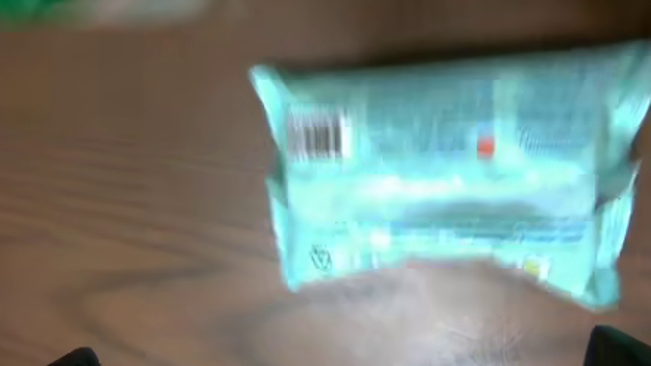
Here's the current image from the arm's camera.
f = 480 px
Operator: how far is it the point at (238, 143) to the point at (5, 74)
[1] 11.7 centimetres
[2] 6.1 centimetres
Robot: [1] 11.7 centimetres
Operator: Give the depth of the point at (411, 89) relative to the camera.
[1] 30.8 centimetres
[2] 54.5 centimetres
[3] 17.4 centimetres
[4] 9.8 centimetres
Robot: [3] 17.4 centimetres
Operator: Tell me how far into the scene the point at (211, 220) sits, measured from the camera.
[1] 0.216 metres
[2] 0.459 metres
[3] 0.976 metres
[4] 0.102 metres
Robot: [1] 0.216 metres
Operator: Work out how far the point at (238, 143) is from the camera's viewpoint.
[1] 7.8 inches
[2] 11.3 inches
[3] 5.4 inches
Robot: [1] 7.8 inches
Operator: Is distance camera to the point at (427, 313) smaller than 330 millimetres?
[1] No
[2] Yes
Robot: [2] Yes
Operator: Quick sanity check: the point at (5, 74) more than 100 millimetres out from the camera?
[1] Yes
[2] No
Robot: [1] Yes
